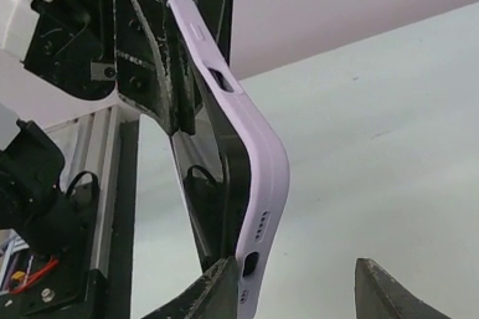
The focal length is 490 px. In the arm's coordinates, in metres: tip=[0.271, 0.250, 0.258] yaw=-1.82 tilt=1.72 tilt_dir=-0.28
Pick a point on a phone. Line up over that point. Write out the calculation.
Phone: pixel (232, 160)
Spot straight below the gripper: (295, 267)
Gap right in the image ~ -0.010 m
Gap up in the image ~ 0.010 m
Image right, in the arm's axes = (cos(yaw), sin(yaw)) = (cos(-1.82), sin(-1.82)) = (-0.247, -0.969)
Image up, in the arm's axes = (-sin(yaw), cos(yaw)) = (0.969, -0.247)
Move = gap right * image right + gap up * image up = -0.010 * (-0.247, -0.969) + 0.010 * (0.969, -0.247) = (0.012, 0.007) m
Goal = tip + move = (0.271, 0.250) + (0.012, 0.007) = (0.283, 0.257) m
Length of the move = sqrt(0.012**2 + 0.007**2) = 0.014 m
Lined up before the move (within 0.02 m)? 0.014 < 0.02, so yes
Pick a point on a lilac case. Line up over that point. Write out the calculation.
Lilac case: pixel (262, 142)
Spot straight below the gripper: (295, 267)
Gap right in the image ~ -0.001 m
Gap up in the image ~ 0.012 m
Image right, in the arm's axes = (cos(yaw), sin(yaw)) = (cos(-1.82), sin(-1.82)) = (-0.247, -0.969)
Image up, in the arm's axes = (-sin(yaw), cos(yaw)) = (0.969, -0.247)
Move = gap right * image right + gap up * image up = -0.001 * (-0.247, -0.969) + 0.012 * (0.969, -0.247) = (0.012, -0.002) m
Goal = tip + move = (0.271, 0.250) + (0.012, -0.002) = (0.283, 0.248) m
Length of the move = sqrt(0.012**2 + (-0.002)**2) = 0.012 m
Lined up before the move (within 0.02 m)? 0.012 < 0.02, so yes
